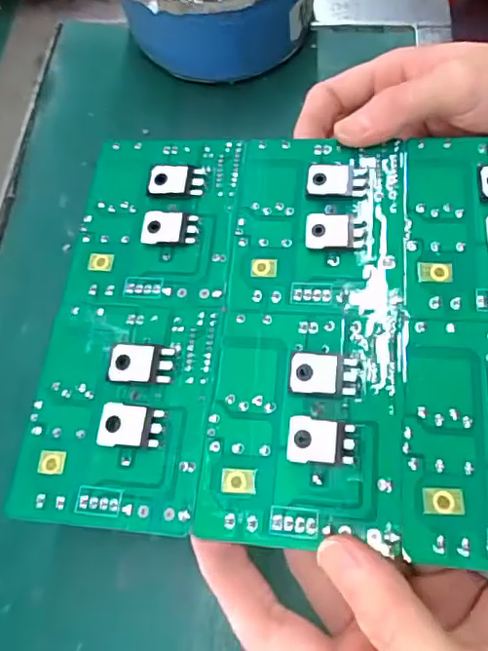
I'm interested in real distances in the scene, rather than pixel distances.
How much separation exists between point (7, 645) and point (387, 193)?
247 mm

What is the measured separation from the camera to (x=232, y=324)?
236mm

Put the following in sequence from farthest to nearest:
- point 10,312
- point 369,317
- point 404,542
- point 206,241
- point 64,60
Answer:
point 64,60 → point 10,312 → point 206,241 → point 369,317 → point 404,542

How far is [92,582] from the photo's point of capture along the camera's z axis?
0.274 meters

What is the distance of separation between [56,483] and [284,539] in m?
0.089

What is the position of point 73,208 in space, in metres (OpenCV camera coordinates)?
(-0.099, -0.070, 0.337)

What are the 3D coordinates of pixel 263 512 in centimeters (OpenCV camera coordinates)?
(0.8, 6.4, 21.5)

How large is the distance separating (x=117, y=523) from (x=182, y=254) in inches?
4.16

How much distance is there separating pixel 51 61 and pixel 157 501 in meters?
0.290

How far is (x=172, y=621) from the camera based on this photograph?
268 millimetres

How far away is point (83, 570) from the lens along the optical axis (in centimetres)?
27.6

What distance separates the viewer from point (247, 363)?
0.231m

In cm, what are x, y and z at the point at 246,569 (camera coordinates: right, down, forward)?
(0.2, 8.3, 21.5)

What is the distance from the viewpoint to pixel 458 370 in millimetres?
211

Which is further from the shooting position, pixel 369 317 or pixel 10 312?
pixel 10 312

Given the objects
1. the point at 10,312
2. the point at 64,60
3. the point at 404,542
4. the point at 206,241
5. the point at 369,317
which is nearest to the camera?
the point at 404,542

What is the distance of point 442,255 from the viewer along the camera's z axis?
224 millimetres

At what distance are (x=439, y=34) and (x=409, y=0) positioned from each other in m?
0.031

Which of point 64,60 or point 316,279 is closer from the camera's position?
point 316,279

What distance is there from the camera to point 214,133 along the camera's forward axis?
0.361m

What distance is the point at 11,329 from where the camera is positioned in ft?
1.030

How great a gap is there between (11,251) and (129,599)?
0.607ft

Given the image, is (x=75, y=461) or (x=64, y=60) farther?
(x=64, y=60)
